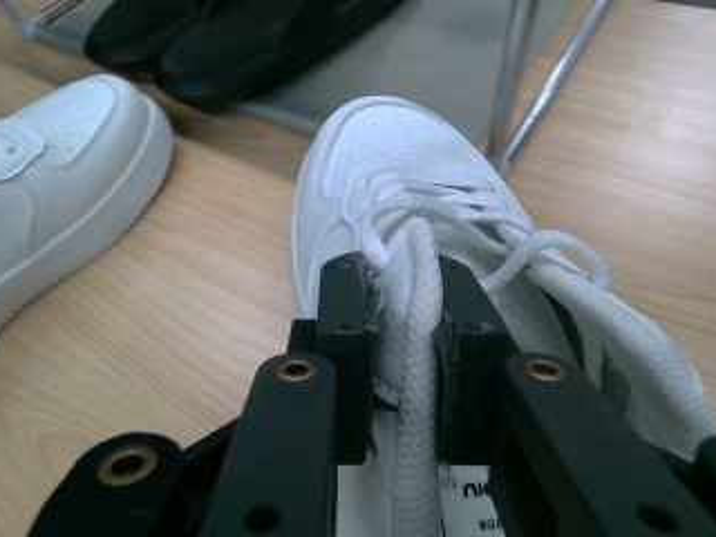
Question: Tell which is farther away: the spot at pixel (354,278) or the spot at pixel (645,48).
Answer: The spot at pixel (645,48).

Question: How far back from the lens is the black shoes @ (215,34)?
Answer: 0.353 metres.

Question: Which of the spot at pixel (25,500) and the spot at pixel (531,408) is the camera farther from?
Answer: The spot at pixel (25,500).

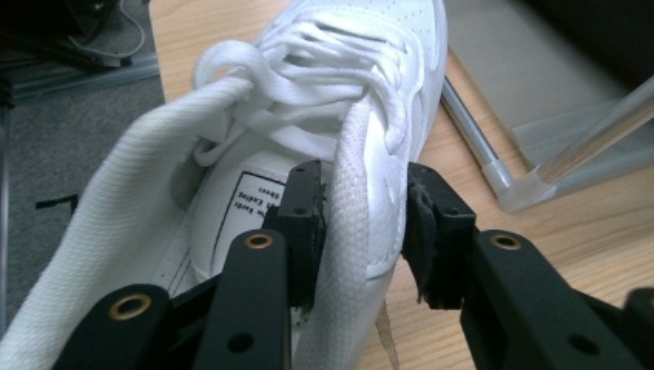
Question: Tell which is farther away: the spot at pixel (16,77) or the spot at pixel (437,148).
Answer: The spot at pixel (16,77).

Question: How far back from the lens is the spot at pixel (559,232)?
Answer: 0.174 metres.

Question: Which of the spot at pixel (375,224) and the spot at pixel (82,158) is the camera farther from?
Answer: The spot at pixel (82,158).

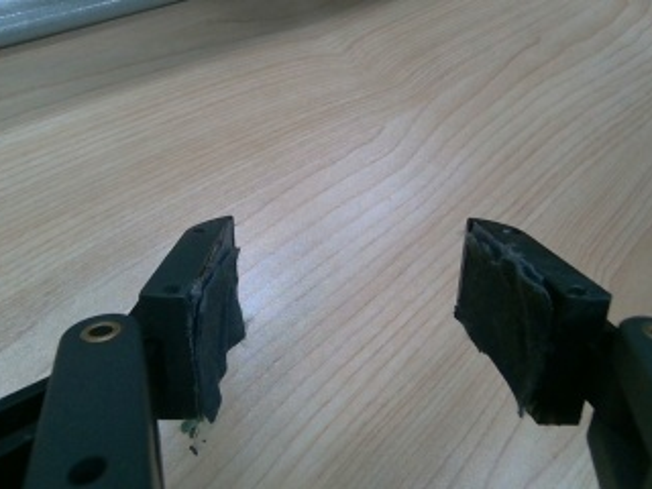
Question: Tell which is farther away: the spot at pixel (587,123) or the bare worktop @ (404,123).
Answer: The spot at pixel (587,123).

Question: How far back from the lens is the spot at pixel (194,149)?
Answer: 0.174 metres.

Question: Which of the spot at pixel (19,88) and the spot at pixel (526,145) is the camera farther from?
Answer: The spot at pixel (526,145).

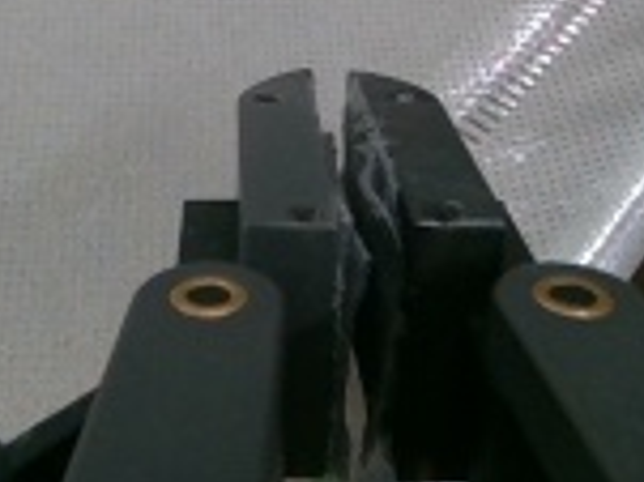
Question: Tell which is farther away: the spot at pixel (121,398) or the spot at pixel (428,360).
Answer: The spot at pixel (428,360).

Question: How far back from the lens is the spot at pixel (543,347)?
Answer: 0.069 metres.

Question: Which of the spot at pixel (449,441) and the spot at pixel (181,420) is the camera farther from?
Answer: The spot at pixel (449,441).

